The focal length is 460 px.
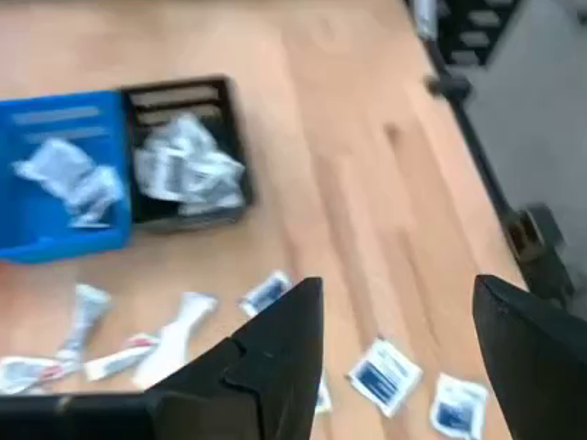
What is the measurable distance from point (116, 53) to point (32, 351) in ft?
1.093

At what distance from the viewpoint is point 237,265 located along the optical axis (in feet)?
1.451

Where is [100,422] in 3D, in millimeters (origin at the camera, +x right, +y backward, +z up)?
(-15, -38, -16)

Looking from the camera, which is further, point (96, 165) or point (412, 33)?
point (412, 33)

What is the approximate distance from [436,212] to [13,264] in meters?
0.400

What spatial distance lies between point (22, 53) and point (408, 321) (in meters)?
0.508

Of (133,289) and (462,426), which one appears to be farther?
(133,289)

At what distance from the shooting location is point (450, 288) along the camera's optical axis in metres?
0.438

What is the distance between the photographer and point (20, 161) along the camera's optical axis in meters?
0.473

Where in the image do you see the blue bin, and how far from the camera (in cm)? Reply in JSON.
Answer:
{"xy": [13, 221], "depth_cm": 44.2}

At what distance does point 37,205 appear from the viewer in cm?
46.1

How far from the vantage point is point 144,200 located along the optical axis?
1.466ft

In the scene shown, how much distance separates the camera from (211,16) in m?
0.590

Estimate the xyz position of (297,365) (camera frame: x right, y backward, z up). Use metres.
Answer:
(0.001, -0.079, -0.024)

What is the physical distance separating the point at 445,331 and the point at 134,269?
0.290 meters

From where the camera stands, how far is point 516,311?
7.9 cm

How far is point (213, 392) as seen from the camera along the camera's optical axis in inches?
2.35

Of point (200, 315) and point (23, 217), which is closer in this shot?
point (200, 315)
